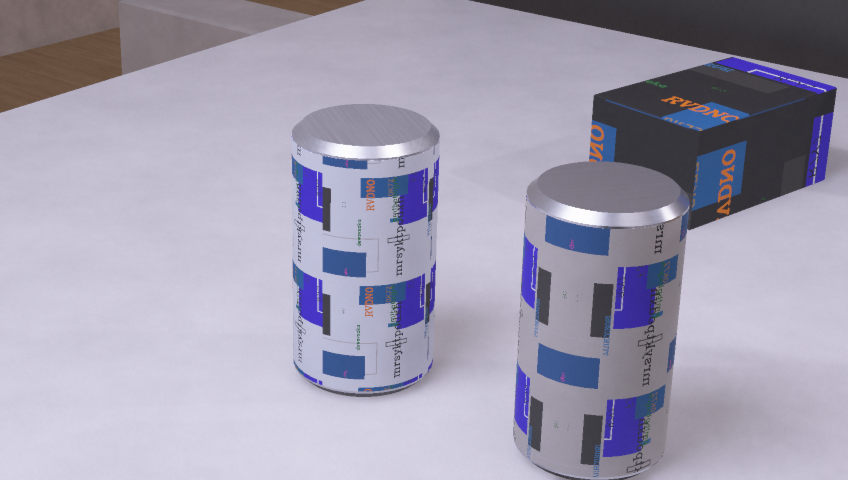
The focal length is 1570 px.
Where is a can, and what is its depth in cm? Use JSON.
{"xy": [598, 318], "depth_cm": 62.6}
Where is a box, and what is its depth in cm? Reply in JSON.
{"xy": [720, 133], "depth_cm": 90.5}
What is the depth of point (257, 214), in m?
0.921
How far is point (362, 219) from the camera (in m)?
0.683
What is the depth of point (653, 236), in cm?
61.5
